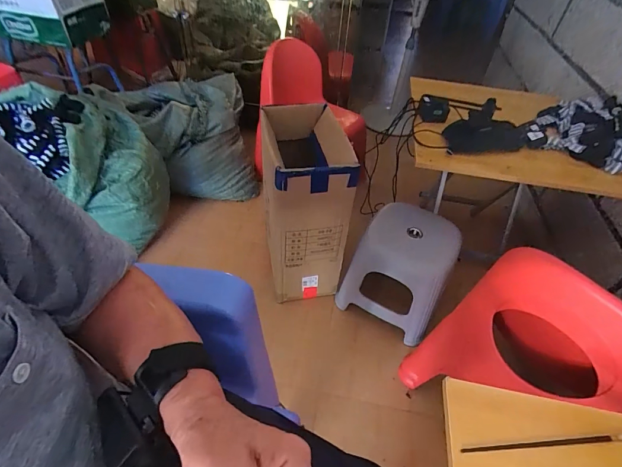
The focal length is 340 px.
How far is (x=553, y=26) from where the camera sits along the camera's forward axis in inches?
63.70

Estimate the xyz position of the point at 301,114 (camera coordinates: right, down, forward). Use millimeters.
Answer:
(-30, -370, 1065)

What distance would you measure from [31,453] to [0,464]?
17 mm

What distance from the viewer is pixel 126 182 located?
1.11m

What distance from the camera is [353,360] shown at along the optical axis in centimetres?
104.1

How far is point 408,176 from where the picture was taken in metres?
1.51

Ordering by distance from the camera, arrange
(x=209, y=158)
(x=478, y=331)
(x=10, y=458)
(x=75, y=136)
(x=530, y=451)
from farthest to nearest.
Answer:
(x=209, y=158) > (x=75, y=136) > (x=478, y=331) > (x=530, y=451) > (x=10, y=458)

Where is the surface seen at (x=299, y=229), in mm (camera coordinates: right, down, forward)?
(-32, -12, 930)

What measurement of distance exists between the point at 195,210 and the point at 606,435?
4.844 ft

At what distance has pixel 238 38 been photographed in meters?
2.56

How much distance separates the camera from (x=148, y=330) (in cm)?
30.2

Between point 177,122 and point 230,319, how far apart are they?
1.33 metres

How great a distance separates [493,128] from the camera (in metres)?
1.01

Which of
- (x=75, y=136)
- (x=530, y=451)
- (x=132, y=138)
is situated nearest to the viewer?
(x=530, y=451)

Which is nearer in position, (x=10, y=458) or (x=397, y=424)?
(x=10, y=458)

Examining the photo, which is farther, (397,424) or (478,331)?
(397,424)

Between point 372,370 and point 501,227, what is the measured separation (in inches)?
36.74

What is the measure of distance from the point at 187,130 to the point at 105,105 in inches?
12.64

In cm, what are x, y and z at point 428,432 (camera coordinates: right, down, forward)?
(30.2, 51.3, 87.8)

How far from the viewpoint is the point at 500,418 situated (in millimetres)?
449

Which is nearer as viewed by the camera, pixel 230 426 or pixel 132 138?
pixel 230 426

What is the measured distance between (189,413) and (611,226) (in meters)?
1.27

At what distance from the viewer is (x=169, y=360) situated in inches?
10.56
